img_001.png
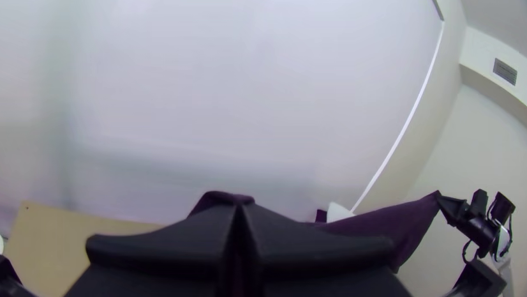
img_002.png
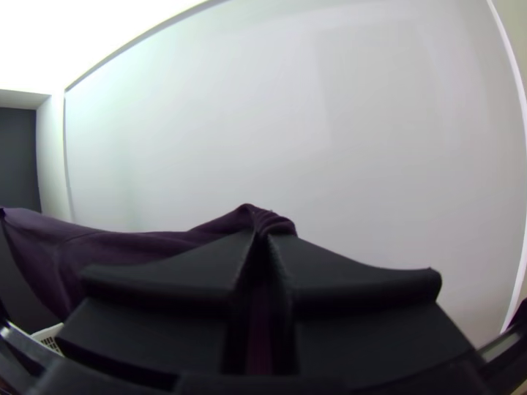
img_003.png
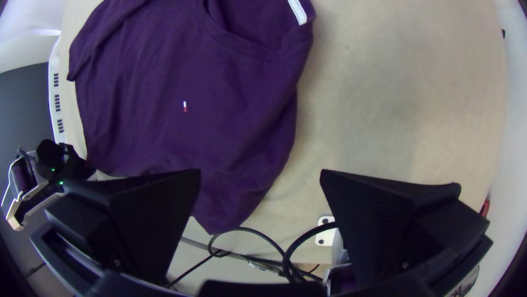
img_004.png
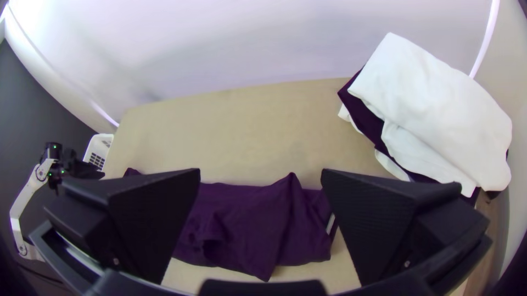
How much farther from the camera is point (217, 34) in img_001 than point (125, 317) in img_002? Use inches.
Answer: 15.6 in.
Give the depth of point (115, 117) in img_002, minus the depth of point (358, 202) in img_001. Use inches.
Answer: -13.7 in.
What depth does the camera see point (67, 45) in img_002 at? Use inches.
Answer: 35.6 in.
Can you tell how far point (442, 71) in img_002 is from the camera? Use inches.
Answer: 18.8 in.
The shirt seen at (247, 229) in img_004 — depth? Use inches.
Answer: 12.0 in.
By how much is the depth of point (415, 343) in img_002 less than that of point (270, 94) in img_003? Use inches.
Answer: 5.4 in.
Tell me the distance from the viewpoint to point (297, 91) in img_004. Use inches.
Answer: 17.6 in.
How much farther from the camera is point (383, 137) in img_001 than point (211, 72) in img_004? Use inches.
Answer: 14.0 in.
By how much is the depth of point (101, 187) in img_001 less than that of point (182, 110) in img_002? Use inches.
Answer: 9.2 in.
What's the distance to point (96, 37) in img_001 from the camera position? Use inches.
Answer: 12.2 in.
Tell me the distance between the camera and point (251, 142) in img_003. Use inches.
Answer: 7.3 in.
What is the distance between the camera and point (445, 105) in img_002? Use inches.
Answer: 19.5 in.
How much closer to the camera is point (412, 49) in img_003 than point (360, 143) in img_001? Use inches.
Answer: 29.8 in.
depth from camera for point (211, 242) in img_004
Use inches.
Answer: 12.0 in.
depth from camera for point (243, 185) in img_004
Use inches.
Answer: 14.3 in.
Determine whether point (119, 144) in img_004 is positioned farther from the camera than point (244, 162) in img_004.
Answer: Yes.
